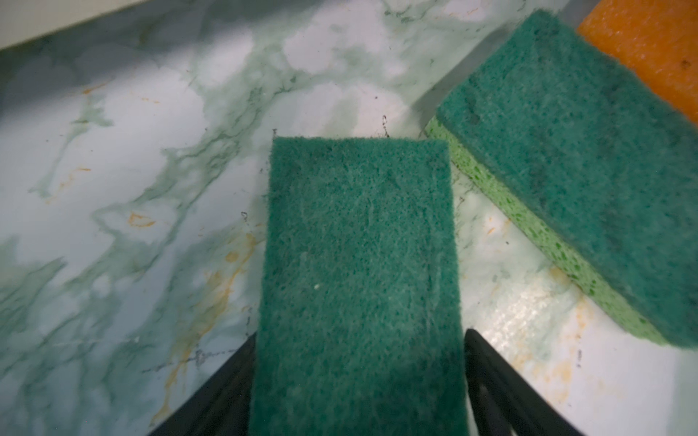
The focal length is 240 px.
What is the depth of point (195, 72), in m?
0.124
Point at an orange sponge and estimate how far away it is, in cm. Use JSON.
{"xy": [645, 32], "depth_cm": 10.2}
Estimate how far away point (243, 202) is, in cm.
11.1
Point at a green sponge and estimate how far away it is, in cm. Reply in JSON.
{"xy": [362, 367], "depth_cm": 7.9}
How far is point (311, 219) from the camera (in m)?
0.088
